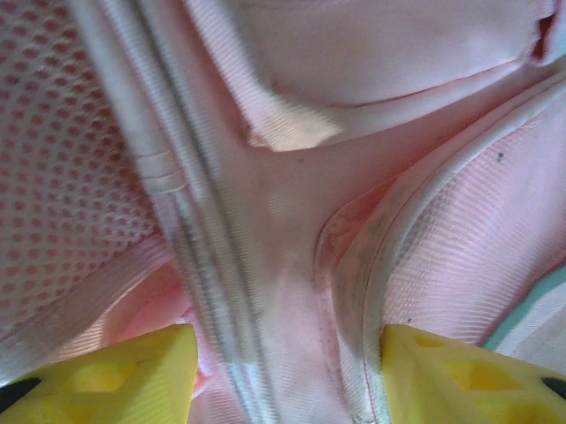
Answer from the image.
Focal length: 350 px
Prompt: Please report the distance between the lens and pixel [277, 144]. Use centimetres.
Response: It's about 8.5 cm away.

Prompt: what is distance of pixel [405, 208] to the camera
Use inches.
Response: Approximately 3.8 in.

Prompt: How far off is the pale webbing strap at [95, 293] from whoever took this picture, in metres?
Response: About 0.084 m from the camera.

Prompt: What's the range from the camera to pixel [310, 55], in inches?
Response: Roughly 3.0 in.

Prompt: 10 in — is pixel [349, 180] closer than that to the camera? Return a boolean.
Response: true

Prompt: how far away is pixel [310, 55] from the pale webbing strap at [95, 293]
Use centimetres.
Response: It's about 7.5 cm.

